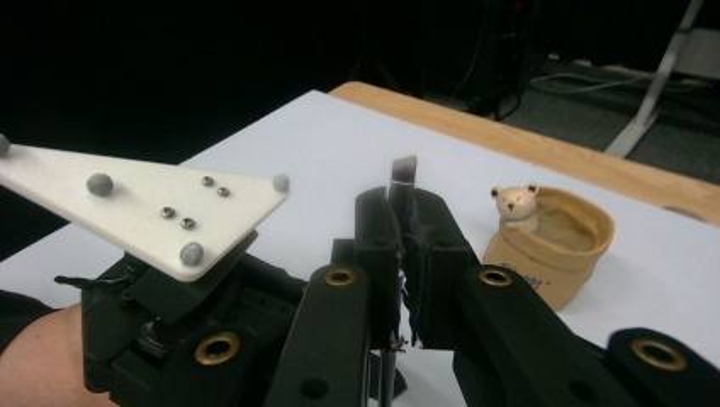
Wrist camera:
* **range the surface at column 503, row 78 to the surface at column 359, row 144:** 56.7 inches
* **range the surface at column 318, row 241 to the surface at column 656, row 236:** 13.0 inches
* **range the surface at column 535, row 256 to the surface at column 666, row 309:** 5.0 inches
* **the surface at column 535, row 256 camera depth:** 10.8 inches
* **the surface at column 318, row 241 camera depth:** 15.4 inches
